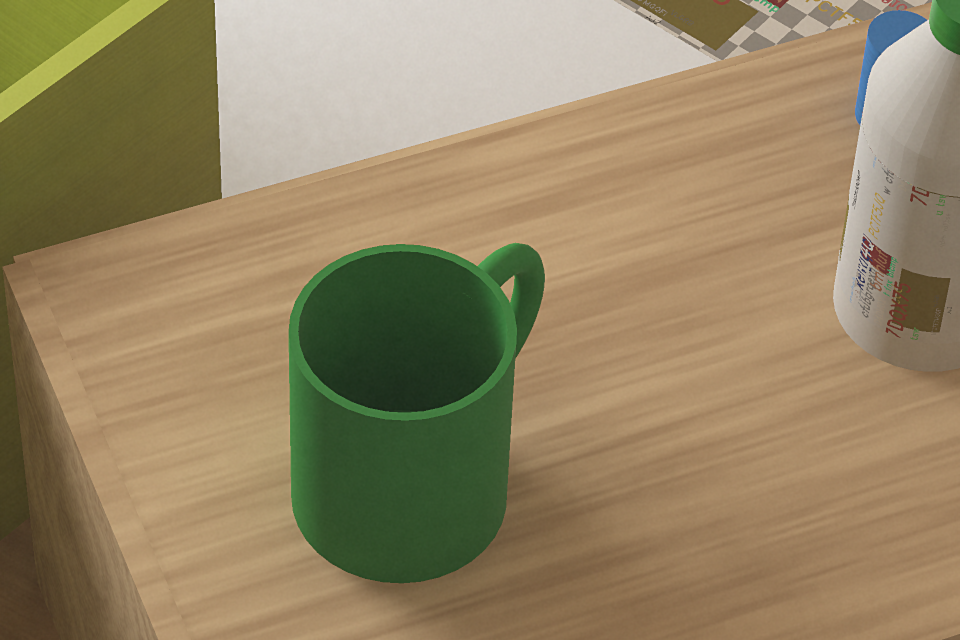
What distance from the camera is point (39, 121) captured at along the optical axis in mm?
1238

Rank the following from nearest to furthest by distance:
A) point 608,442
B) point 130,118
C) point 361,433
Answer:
point 361,433 → point 608,442 → point 130,118

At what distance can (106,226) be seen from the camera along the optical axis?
1.311 metres

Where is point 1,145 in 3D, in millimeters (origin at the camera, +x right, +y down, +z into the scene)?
(-164, -60, 1228)

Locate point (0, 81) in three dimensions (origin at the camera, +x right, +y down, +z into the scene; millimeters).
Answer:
(-189, -94, 1415)

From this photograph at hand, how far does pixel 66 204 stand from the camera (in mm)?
1282

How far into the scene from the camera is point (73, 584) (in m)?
1.275

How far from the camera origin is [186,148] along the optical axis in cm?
132.5

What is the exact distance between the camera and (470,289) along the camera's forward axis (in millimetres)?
1125

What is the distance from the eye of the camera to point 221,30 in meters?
1.557

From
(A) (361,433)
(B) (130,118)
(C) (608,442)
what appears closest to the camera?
(A) (361,433)

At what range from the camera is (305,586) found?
114.3cm

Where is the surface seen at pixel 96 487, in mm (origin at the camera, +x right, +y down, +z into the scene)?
(-125, 54, 1165)

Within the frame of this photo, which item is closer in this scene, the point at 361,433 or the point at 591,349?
the point at 361,433

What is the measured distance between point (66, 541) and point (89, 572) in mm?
35

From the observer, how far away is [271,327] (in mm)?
1211

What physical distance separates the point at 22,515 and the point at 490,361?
308 mm

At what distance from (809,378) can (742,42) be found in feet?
5.179

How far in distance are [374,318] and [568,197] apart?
0.432 ft

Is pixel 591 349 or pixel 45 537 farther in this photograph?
pixel 45 537

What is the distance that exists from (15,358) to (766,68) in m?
0.289

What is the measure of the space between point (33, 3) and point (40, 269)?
6.68 inches
